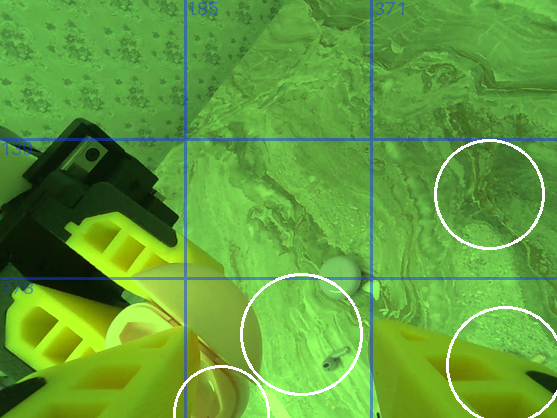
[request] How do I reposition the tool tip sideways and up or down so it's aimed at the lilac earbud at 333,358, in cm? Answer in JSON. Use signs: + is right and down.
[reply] {"right_cm": 5.5, "down_cm": 22.7}
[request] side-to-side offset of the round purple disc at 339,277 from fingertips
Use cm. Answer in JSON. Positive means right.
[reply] {"right_cm": 6.4}
